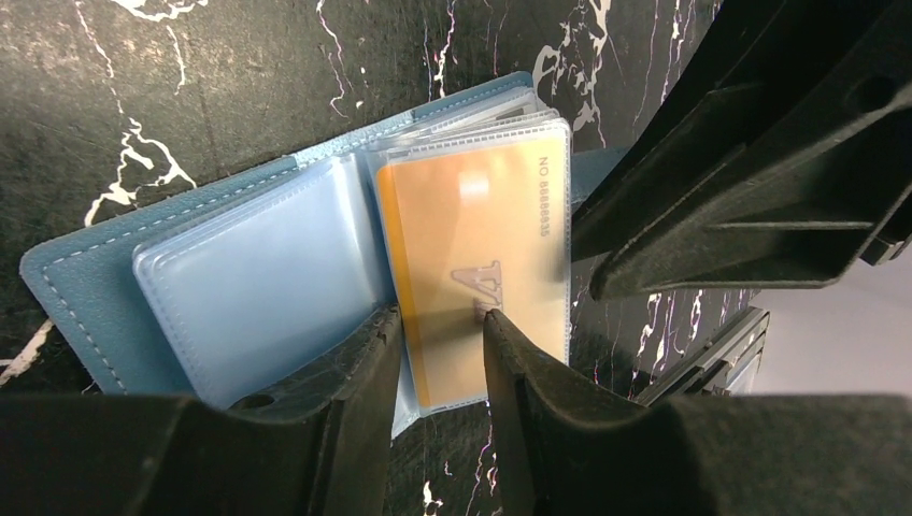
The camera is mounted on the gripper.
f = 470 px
If the photo were flipped horizontally, which side would the holder near (75, 280) be on, left or right?
a. left b. right
-> b
To push the holder near (75, 280) aside, should the gripper travel along the right or left part of the frame?
a. right b. left
-> b
